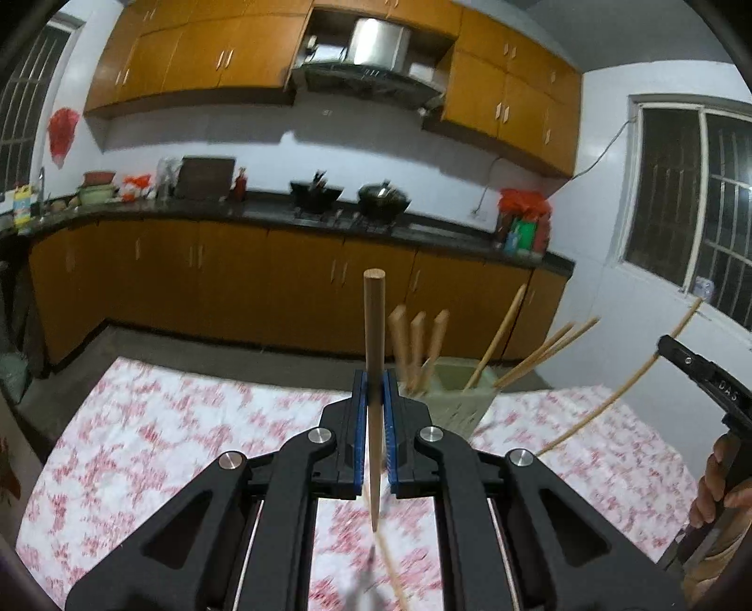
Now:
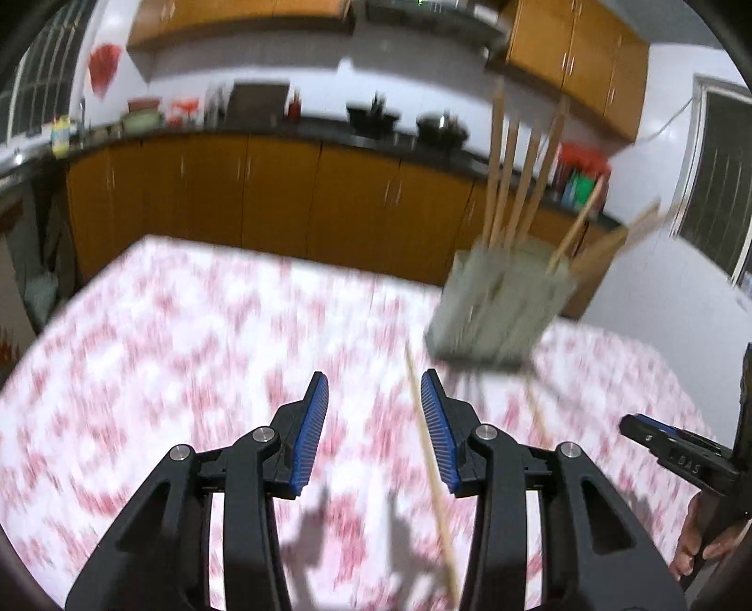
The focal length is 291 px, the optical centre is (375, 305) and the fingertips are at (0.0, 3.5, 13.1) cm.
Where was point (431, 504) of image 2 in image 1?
[389, 580]
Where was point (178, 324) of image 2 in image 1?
[167, 456]
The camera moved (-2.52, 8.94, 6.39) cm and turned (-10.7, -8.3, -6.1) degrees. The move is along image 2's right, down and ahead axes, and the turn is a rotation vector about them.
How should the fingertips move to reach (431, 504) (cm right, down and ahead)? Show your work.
Match in image 1: (389, 580)
Lens distortion: too large to triangulate
Depth by eye ≈ 18.2 cm
Right of the camera ≈ 4.4 cm
Down from the camera ≈ 15.3 cm
Offset = (right, down, depth) − fingertips = (4.4, 15.3, 18.2) − (0.0, 3.5, 13.1) = (4.4, 11.8, 5.1) cm
Would the fingertips close on that exact spot? no
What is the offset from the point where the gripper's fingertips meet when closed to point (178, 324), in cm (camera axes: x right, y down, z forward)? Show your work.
Match in image 1: (167, 456)
Lens distortion: too large to triangulate
Depth by eye ≈ 26.5 cm
Right of the camera ≈ -21.6 cm
Down from the camera ≈ 2.1 cm
Offset = (right, down, depth) − fingertips = (-21.6, 2.1, 26.5) − (0.0, 3.5, 13.1) = (-21.6, -1.4, 13.4) cm
Would the fingertips close on that exact spot? no
